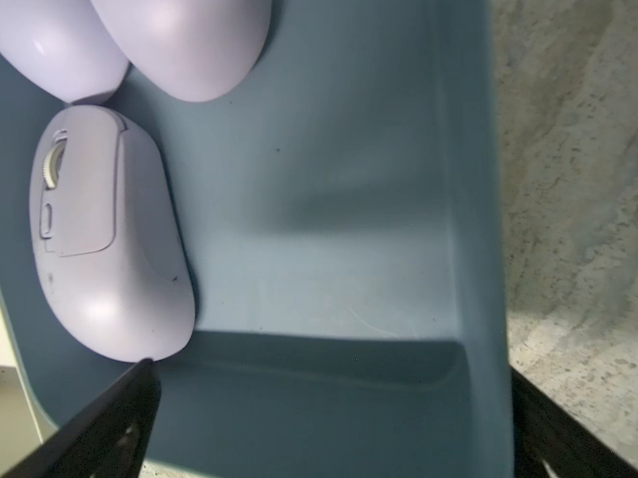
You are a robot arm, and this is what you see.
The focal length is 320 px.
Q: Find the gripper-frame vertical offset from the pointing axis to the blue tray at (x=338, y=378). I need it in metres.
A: The gripper should go 0.036 m down.
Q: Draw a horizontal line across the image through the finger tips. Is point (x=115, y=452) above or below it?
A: Point (x=115, y=452) appears below the finger tips in the image.
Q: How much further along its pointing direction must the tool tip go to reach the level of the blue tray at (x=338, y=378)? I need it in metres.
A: 0.027 m from the fingertips.
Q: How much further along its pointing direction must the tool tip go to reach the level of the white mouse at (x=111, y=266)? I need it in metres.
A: 0.038 m from the fingertips.
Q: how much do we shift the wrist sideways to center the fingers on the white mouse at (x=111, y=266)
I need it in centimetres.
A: Should be 8.0 cm to the left.
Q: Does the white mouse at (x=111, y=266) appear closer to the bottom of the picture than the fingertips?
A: No.
